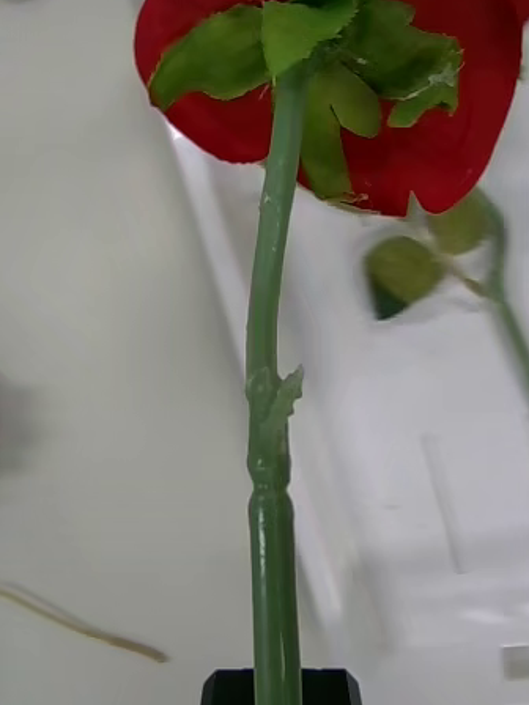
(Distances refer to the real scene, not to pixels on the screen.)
Find the distance between point (54, 41) and point (41, 214). No need to be exact. Answer in a sentence. -> It comes to 89 millimeters.
Point (54, 41) vs point (54, 666): is the first one nearer the camera? -> yes
Say which is nearer to the lens: point (41, 214) or point (414, 527). Tell me briefly. -> Should be point (414, 527).
